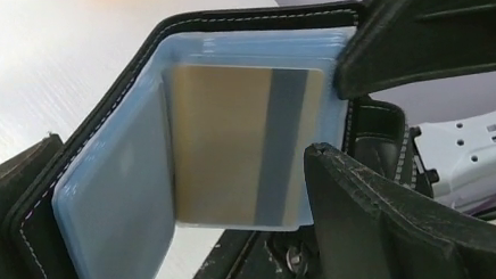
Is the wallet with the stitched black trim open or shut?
Open
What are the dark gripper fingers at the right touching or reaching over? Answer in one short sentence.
They are at the edge of a black-trimmed card wallet with bluish plastic sleeves.
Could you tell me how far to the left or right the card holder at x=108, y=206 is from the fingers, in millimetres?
Estimate: 22 millimetres left.
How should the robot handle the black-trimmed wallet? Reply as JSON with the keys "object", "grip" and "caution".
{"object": "black-trimmed wallet", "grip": "pinch gently by the stitched edge", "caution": "avoid creasing or tearing the plastic sleeves"}
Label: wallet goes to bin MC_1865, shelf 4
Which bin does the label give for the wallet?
MC_1865
